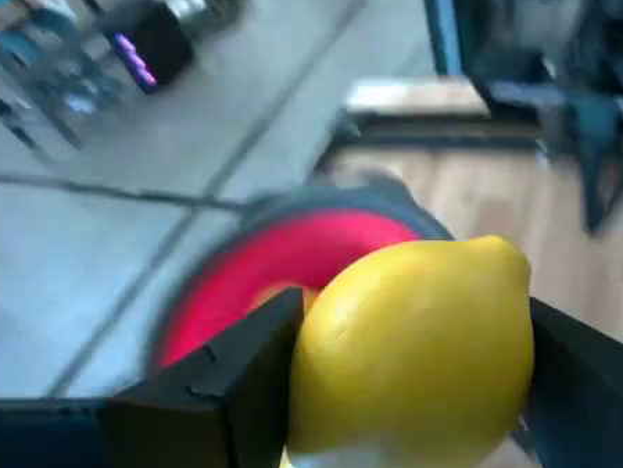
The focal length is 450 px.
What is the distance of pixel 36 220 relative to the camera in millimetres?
2673

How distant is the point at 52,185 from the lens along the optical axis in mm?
2901

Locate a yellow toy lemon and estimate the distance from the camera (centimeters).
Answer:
(410, 360), 7.6 centimeters

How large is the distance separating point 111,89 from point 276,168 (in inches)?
78.62

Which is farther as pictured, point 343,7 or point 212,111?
point 343,7

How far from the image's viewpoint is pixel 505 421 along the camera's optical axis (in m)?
0.08

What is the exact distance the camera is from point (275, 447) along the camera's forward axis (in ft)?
0.28

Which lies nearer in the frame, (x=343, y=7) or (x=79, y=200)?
(x=79, y=200)

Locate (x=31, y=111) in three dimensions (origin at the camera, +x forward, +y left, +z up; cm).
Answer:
(320.0, 184.9, 81.2)

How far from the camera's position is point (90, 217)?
250.5 centimetres

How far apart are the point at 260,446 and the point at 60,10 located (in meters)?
3.87

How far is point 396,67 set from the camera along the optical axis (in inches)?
97.90

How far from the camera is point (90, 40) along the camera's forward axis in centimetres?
318.3

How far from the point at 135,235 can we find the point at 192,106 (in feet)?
3.71

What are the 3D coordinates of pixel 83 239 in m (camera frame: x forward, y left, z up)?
(2.386, 1.132, -0.029)

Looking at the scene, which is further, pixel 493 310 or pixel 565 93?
pixel 565 93

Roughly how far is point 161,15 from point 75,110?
962mm

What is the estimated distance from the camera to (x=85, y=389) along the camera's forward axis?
66.56 inches
